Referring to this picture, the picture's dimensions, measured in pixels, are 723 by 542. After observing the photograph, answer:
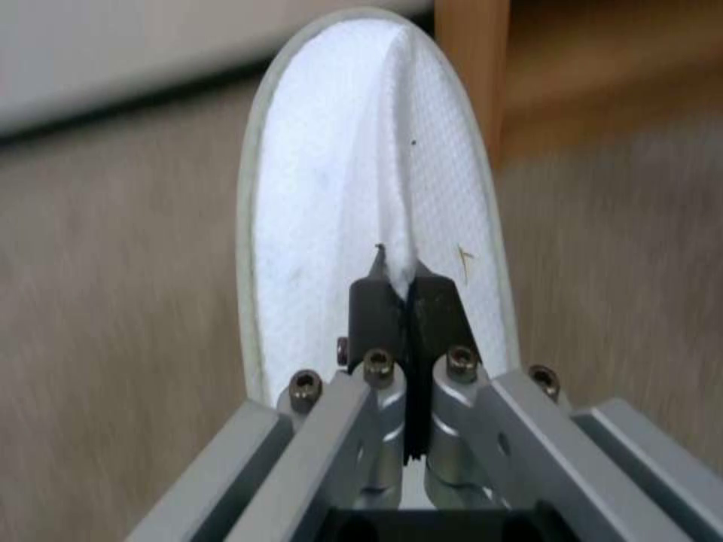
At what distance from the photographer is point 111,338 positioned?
0.453 meters

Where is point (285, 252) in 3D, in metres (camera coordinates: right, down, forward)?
(-0.035, -0.007, 0.165)

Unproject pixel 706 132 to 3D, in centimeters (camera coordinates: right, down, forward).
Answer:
(41.6, -12.7, 44.1)

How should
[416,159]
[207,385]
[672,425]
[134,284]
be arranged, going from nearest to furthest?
[416,159] < [672,425] < [207,385] < [134,284]

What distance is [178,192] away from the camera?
61.6 cm

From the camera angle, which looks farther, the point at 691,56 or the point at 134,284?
the point at 134,284

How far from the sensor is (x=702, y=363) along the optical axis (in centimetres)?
30.3

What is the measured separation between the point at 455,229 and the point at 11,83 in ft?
2.830

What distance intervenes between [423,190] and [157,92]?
0.693 meters

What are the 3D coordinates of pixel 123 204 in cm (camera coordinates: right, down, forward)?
(-41.4, -8.8, 62.8)

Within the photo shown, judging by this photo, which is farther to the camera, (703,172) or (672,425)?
(703,172)

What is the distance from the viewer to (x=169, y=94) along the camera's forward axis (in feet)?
2.221

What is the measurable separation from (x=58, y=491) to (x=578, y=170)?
0.627m

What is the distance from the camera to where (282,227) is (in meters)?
0.168

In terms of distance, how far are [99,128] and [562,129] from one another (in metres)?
0.788

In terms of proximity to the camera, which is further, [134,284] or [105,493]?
[134,284]

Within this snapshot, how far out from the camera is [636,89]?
396 mm

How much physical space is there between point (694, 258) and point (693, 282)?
2.6cm

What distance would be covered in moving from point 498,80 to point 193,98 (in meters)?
0.562

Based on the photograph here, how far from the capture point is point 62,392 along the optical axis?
0.419 m

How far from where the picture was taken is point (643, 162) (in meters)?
0.440

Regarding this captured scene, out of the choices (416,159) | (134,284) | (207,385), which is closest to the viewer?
(416,159)

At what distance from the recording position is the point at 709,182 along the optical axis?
40.4 cm
